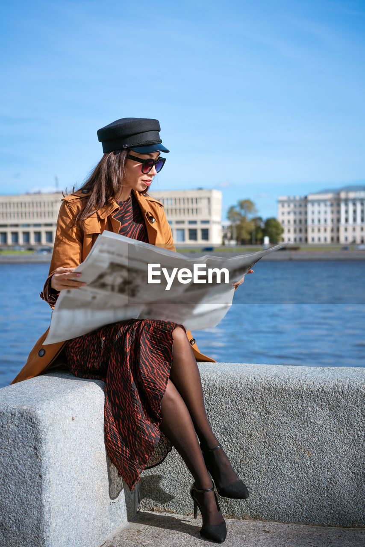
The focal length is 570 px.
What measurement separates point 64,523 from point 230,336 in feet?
33.3

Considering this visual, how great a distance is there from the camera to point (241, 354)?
9.30 metres

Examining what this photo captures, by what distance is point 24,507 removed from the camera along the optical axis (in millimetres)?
1363

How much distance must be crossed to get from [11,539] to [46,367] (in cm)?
57

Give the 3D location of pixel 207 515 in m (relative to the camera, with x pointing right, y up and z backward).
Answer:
(0.07, -0.70, -1.65)

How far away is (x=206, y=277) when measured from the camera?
173cm

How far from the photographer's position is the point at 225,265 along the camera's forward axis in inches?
68.4

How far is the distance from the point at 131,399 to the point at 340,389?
2.01ft

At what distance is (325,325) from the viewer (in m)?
13.4

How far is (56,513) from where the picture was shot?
54.6 inches

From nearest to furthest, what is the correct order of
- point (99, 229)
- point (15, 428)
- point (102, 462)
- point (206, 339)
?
1. point (15, 428)
2. point (102, 462)
3. point (99, 229)
4. point (206, 339)

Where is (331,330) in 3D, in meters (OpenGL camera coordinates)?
(3.27, -1.26, -12.43)

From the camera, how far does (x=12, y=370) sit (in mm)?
7770

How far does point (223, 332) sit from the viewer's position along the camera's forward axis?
12.1 metres

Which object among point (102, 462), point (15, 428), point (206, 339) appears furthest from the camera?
point (206, 339)

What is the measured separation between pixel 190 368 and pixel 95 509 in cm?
47

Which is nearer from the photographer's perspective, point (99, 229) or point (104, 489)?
point (104, 489)

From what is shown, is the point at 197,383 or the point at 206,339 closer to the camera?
the point at 197,383

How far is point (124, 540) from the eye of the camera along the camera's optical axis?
168cm

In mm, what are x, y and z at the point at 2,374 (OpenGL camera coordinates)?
(-2351, -1317, -7438)

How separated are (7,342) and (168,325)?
951cm

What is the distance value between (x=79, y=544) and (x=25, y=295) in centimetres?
2118

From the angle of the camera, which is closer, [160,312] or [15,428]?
[15,428]
